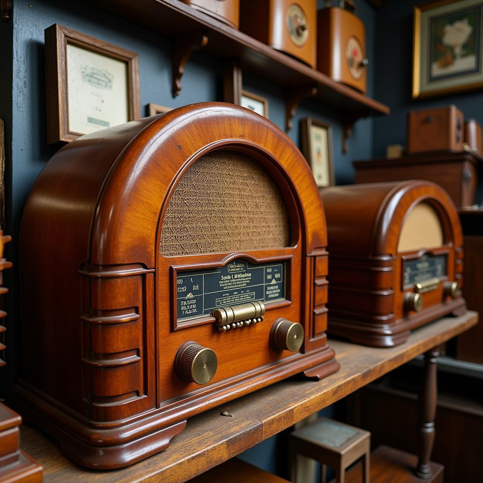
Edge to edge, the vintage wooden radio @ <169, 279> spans 41.8 cm.
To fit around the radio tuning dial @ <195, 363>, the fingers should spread 4.5 cm.
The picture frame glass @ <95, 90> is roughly 12.2 cm across.
